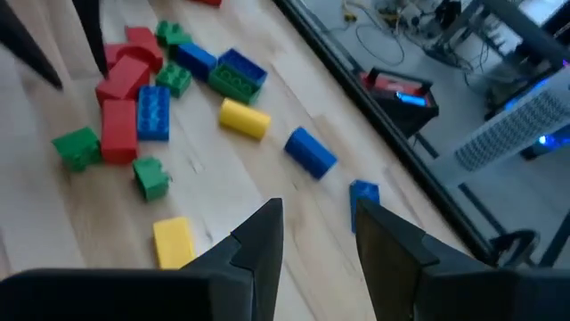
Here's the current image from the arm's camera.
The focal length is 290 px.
The distance from the fingertips to the yellow block at pixel x=246, y=119 is 26.0 centimeters.
The forward offset of the long blue brick at pixel x=305, y=150 from the gripper's fingertips along the approach axis is 24.2 centimeters.
